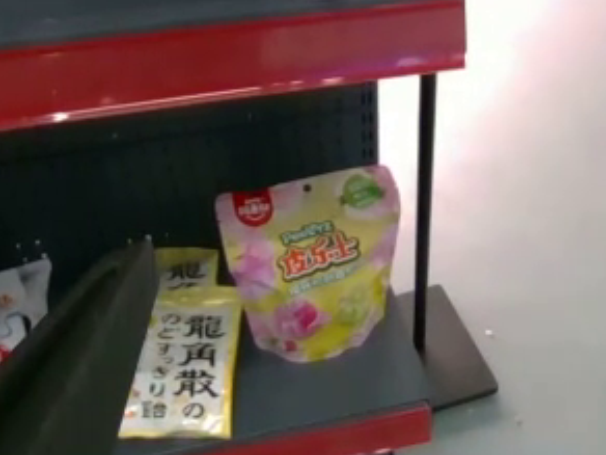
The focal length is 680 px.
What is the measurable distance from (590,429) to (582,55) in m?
1.405

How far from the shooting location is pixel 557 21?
7.736 ft

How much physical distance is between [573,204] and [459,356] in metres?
0.637

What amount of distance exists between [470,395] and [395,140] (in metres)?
0.870

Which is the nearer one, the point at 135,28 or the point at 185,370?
the point at 135,28

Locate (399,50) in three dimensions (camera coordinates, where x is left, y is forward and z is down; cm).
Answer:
(-5.8, 40.4, -10.1)

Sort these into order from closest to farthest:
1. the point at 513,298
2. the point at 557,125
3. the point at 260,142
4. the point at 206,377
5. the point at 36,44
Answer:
the point at 36,44
the point at 206,377
the point at 260,142
the point at 513,298
the point at 557,125

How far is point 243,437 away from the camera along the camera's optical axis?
66.6 cm

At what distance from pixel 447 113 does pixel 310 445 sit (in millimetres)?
1488

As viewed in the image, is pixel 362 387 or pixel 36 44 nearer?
pixel 36 44

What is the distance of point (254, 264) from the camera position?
660 millimetres

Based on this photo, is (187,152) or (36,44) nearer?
(36,44)

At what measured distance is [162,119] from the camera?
0.774 m

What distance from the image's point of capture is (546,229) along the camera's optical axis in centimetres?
162.7

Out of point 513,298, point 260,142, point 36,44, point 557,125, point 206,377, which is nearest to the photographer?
point 36,44

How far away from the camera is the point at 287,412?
0.686 m

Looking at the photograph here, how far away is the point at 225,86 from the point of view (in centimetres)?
39.7

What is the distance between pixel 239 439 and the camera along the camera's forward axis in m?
0.665

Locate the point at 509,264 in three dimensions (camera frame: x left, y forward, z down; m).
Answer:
(-0.480, 1.540, 0.088)

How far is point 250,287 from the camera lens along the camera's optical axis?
67.7 cm

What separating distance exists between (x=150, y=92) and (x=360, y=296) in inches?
14.72

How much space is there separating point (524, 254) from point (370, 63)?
4.167 ft

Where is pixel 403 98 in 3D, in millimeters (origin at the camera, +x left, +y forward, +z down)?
(-304, 2030, -372)
